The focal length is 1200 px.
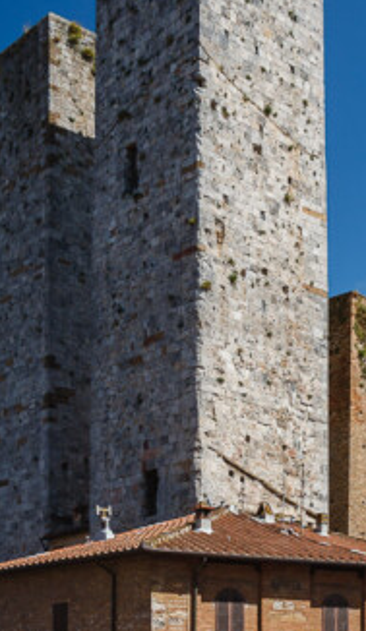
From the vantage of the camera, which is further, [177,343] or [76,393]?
[76,393]

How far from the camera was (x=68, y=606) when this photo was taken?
26.4 metres

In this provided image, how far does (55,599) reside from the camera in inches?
1061

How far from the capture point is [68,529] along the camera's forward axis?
117 feet

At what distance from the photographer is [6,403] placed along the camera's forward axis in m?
38.8

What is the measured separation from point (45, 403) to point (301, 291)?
915 cm

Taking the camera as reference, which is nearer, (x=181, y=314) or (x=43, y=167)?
(x=181, y=314)

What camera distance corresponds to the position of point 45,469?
3636 cm

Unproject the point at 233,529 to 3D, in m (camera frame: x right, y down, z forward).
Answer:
(1.11, 4.73, 26.31)

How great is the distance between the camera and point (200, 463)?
2921cm

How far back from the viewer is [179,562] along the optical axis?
24.2 meters

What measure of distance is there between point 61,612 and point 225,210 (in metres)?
11.1

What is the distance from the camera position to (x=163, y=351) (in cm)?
3086

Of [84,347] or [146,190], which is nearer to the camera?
[146,190]

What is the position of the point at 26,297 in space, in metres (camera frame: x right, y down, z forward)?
(-5.05, -0.58, 38.96)

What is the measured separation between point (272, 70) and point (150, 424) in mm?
10411

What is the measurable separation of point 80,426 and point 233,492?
897cm

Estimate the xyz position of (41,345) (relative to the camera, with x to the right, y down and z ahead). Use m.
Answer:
(-4.42, 0.95, 37.73)

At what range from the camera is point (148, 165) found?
32.5 meters

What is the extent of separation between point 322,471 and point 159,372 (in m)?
5.53

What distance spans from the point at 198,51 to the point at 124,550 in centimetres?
1379
